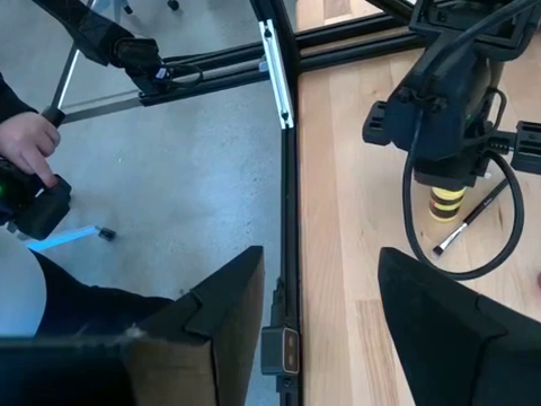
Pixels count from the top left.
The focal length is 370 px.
Q: Does the gap between the lens and the spot at pixel (127, 85) exceed 1000 mm?
A: yes
Q: Can you estimate how far the thin brush @ (463, 223) is from the spot at pixel (86, 272)?
A: approximately 1610 mm
Q: Tell which is farther away: the thin brush @ (463, 223) or the spot at pixel (472, 321).
A: the thin brush @ (463, 223)
Q: I need to know: is the spot at pixel (86, 272) over 2900 mm from the camera?
A: no
Q: i need the depth for the spot at pixel (481, 215)
A: approximately 409 mm
